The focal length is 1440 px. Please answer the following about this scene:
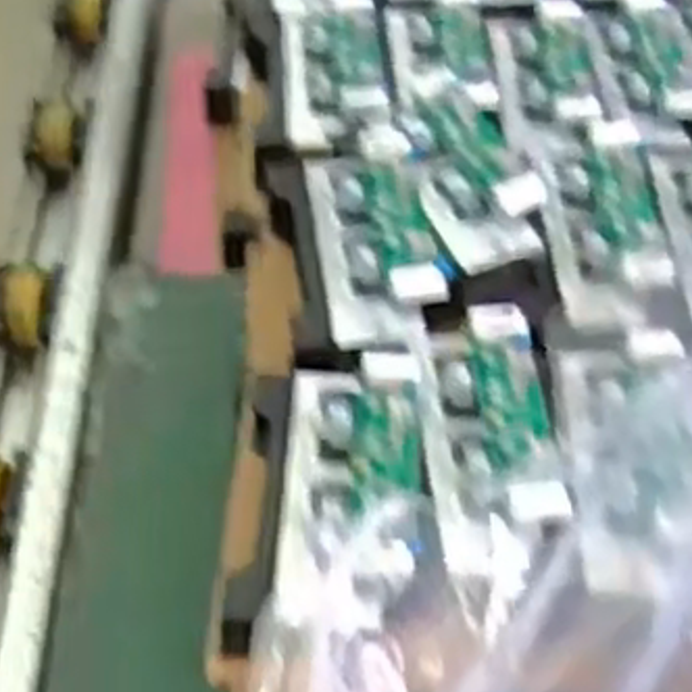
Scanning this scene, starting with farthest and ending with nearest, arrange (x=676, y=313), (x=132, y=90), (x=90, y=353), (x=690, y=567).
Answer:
(x=132, y=90), (x=90, y=353), (x=676, y=313), (x=690, y=567)

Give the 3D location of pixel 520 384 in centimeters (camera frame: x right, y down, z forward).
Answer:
(7.8, 1.7, 64.8)

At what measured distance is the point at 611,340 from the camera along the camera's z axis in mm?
665

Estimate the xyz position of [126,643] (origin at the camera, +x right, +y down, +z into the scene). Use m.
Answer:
(-0.103, 0.138, 0.689)

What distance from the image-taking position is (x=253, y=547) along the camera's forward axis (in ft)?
2.017

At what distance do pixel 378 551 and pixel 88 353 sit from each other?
10.87 inches

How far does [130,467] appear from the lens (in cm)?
74.3

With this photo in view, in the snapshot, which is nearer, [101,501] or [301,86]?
[101,501]

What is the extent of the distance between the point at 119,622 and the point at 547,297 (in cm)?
25.7

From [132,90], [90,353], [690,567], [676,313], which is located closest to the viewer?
[690,567]

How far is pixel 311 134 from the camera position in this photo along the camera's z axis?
793 millimetres

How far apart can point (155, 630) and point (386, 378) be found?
0.558ft

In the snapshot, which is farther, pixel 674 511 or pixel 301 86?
pixel 301 86

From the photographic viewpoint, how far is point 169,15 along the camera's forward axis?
3.498 ft

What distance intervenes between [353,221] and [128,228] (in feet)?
0.795

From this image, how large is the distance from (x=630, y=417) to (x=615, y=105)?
0.845ft

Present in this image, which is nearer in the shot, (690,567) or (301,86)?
(690,567)

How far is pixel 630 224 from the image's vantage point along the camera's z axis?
2.351ft

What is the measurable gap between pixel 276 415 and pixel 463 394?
85mm

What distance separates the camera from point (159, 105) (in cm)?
100.6

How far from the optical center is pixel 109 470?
2.426 ft

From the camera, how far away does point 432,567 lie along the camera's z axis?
590 mm

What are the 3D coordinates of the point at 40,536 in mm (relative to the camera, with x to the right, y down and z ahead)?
(-149, 92, 709)
